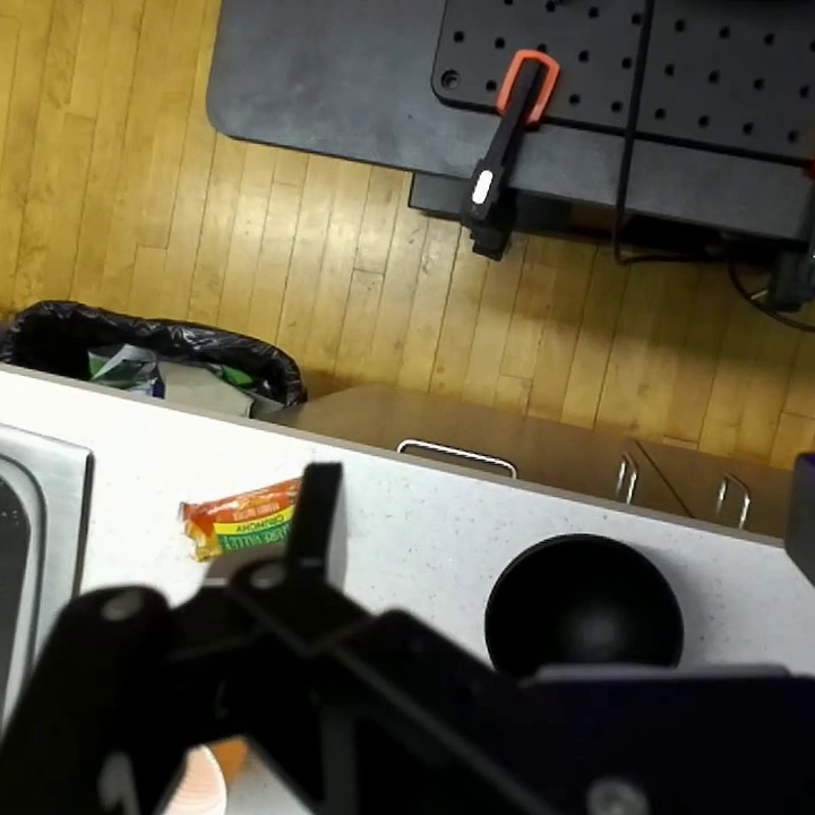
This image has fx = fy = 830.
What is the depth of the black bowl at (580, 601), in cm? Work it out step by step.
Actual size: about 12.1 cm
Opposite edges: (486, 611), (674, 595)
Size in pixels = sqrt((674 - 486)^2 + (611 - 595)^2) = 189 px
Depth = focal length * actual size / size in pixels = 830 * 12.1 / 189 = 53.1 cm
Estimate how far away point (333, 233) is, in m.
1.542
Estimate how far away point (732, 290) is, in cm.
144.9
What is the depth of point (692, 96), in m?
0.519
